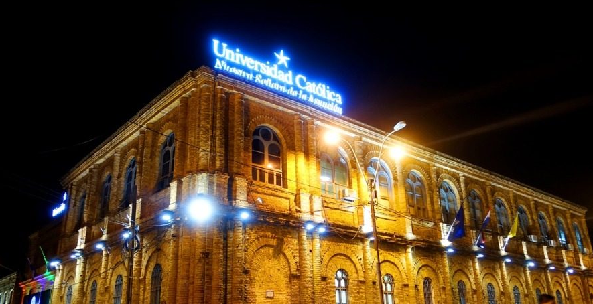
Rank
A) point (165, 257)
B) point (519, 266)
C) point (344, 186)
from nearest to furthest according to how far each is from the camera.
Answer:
1. point (165, 257)
2. point (344, 186)
3. point (519, 266)

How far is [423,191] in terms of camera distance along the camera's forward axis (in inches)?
1043

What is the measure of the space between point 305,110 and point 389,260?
838 centimetres

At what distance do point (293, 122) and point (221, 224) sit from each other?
21.2 ft

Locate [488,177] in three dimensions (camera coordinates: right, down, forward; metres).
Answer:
(13.00, 1.74, 31.18)

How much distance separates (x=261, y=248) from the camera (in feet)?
58.5

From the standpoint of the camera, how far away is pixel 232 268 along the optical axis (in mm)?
16477

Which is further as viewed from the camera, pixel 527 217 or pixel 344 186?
pixel 527 217

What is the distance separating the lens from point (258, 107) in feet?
65.8

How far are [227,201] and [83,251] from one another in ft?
37.8

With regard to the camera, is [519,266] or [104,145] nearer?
[104,145]

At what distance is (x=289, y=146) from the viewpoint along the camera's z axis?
2045cm

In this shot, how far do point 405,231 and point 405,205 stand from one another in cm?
145

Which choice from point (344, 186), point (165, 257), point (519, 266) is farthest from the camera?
point (519, 266)

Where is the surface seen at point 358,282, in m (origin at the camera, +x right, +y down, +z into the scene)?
(2.77, 5.89, 20.71)

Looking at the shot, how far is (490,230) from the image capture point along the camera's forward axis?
29638mm

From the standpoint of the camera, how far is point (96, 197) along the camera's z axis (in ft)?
83.7

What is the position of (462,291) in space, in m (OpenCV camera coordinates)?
(9.30, 7.85, 25.88)

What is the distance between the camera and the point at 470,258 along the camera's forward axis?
27.0 m

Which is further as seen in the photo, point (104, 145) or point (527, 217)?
point (527, 217)

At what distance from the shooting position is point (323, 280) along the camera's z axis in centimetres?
1919

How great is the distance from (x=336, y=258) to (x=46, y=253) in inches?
884

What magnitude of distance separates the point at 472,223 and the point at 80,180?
2480cm
